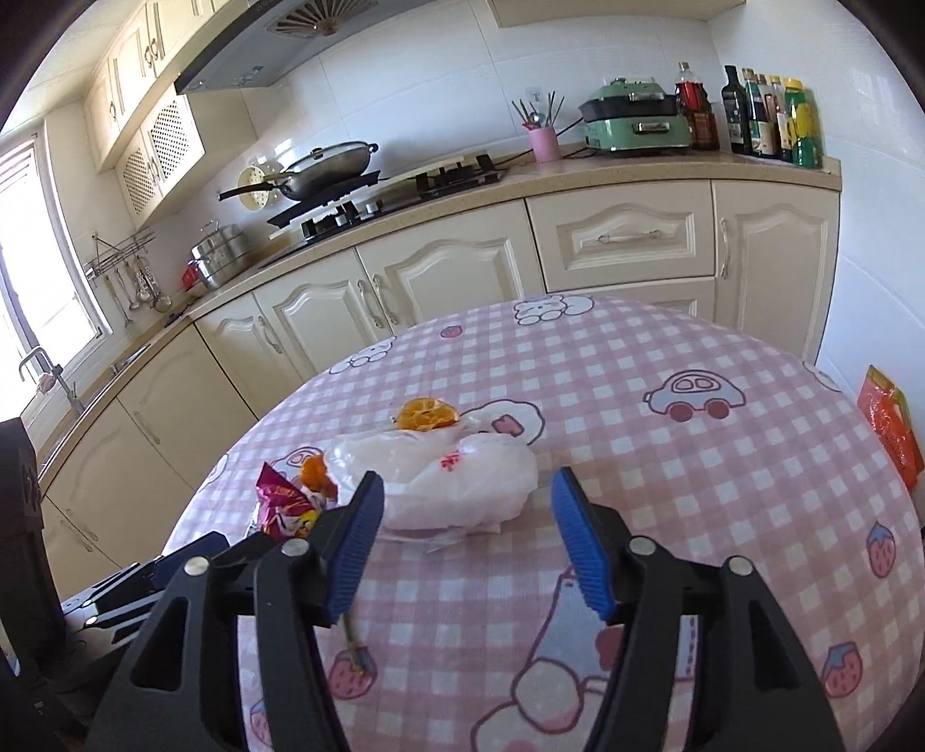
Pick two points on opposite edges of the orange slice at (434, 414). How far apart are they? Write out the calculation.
True span ≈ 4.0 cm
Opposite edges: (398, 414), (458, 414)
Span in the image = 458 − 398 = 60 px
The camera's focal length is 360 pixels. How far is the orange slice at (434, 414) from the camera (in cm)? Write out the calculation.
Depth = focal length × true span ÷ span in the image = 360 × 4.0 ÷ 60 = 24.0 cm
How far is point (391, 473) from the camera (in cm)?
16.7
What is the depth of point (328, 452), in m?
0.183
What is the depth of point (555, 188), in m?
0.600
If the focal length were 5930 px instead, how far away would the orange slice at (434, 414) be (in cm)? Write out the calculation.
Depth = focal length × true span ÷ span in the image = 5930 × 4.0 ÷ 60 = 395.3 cm
